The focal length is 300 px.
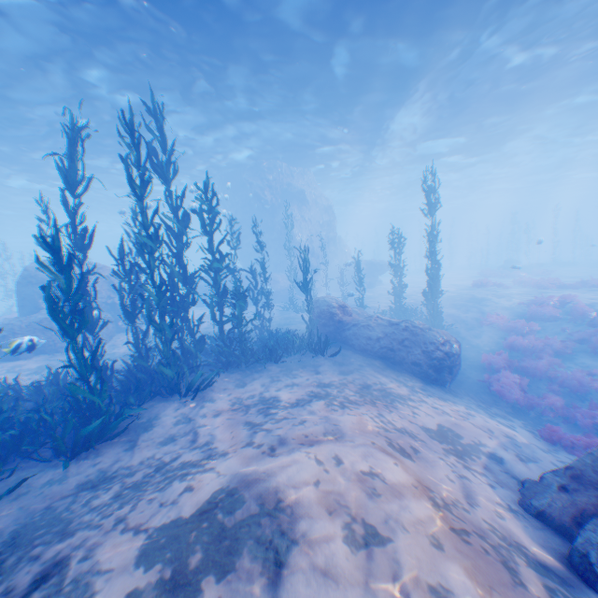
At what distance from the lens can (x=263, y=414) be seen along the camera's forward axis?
6520 mm

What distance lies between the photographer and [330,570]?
2.49 meters

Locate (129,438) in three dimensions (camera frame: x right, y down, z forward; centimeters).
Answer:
(-367, 302, 646)

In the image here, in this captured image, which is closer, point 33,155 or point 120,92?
point 120,92

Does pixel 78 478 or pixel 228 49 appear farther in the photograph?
pixel 228 49

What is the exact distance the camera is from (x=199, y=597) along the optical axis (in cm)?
234

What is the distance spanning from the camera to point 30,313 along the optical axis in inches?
650

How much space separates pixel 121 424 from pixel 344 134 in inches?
916

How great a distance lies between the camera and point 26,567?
3129 millimetres

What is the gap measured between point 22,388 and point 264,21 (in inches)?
592

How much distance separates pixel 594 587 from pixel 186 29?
58.3 ft

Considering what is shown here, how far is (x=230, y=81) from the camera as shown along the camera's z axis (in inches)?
595

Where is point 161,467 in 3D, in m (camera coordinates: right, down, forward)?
(-2.27, 2.77, 4.92)

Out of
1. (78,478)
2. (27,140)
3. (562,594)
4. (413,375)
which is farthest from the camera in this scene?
(27,140)

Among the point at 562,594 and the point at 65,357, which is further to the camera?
the point at 65,357

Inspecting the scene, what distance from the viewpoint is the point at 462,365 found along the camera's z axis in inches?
511

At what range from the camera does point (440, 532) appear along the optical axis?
3.19 meters

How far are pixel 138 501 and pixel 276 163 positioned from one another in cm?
2765

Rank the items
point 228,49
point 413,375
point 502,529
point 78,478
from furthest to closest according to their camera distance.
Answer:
point 228,49 > point 413,375 > point 78,478 > point 502,529

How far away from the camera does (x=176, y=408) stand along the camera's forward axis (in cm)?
770

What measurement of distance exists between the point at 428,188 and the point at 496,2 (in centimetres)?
694

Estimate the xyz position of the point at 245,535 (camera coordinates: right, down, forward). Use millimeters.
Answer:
(-505, 2228, 2812)

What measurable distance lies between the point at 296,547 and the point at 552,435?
9026mm
